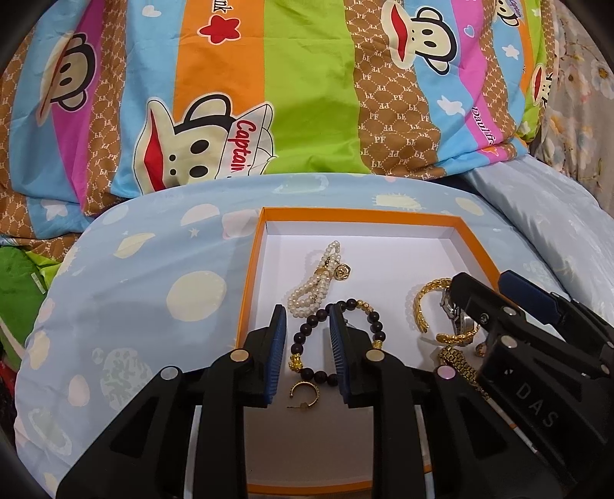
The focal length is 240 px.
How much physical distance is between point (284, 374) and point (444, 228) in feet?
0.691

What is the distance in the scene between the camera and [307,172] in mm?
308

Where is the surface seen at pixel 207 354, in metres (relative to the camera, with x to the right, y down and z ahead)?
(-0.066, 0.069, 0.136)

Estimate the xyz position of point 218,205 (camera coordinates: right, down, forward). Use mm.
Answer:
(-98, -49, 247)

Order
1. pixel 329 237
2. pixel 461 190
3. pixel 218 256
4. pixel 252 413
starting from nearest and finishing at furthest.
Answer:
pixel 252 413 < pixel 218 256 < pixel 329 237 < pixel 461 190

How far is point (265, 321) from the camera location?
0.514ft

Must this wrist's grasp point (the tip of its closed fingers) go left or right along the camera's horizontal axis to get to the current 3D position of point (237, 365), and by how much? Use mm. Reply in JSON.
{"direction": "left", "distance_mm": 23}

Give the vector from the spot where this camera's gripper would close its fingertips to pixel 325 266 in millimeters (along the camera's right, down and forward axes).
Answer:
(15, -22, 50)

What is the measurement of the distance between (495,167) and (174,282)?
22.00 inches

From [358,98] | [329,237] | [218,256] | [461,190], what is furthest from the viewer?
[461,190]

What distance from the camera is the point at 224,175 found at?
0.986 feet

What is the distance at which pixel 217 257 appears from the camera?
0.647 feet

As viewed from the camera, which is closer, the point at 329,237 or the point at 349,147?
the point at 329,237

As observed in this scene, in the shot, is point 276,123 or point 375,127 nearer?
point 276,123

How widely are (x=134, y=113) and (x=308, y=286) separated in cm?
36.1

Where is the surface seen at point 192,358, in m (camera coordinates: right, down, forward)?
(-0.076, 0.072, 0.132)

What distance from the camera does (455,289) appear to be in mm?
114

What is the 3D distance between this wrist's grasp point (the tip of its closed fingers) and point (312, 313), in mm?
33

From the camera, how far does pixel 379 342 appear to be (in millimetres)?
143

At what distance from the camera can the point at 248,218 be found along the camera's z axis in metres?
0.225

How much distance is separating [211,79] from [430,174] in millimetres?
368

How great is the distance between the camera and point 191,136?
272mm

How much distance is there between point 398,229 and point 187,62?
14.27 inches

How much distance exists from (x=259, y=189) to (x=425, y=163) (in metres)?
0.266

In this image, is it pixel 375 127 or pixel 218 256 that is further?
pixel 375 127

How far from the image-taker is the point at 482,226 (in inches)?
10.20

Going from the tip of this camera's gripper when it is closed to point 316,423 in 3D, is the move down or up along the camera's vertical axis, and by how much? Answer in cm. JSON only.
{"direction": "down", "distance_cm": 6.5}
